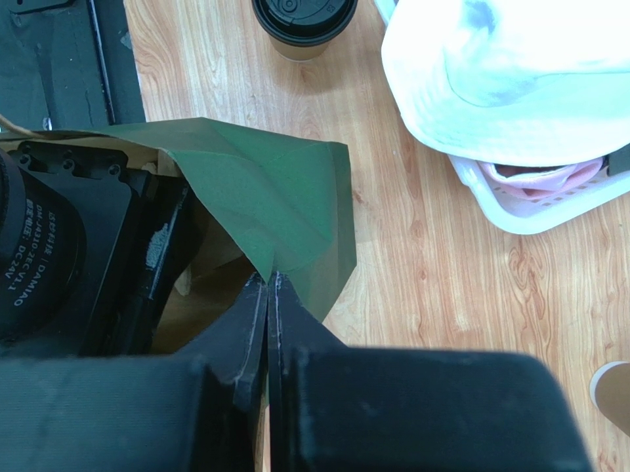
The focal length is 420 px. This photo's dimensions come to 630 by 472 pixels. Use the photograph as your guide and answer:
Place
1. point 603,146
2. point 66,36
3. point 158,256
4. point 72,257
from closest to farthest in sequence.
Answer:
1. point 72,257
2. point 158,256
3. point 603,146
4. point 66,36

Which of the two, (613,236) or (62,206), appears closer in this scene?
(62,206)

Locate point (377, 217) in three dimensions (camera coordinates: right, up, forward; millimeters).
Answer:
(64, 19, 457)

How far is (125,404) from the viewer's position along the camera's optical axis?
0.03 metres

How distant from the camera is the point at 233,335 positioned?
0.290ft

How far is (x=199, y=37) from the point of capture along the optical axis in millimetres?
429

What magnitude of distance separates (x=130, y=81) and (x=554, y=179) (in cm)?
40.9

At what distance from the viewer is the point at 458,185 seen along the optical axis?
18.16 inches

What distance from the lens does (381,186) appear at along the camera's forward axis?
1.493 feet

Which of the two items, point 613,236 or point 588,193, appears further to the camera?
point 613,236

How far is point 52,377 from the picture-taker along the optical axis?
3.1 centimetres

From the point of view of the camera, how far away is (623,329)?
1.591 feet

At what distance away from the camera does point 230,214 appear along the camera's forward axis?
14.0cm

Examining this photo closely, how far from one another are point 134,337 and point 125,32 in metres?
0.41

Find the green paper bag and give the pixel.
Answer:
[277,187]

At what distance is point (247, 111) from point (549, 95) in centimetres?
26.8

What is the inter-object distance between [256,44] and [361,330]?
0.32 metres

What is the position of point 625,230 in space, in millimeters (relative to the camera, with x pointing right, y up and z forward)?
(321, 6, 477)
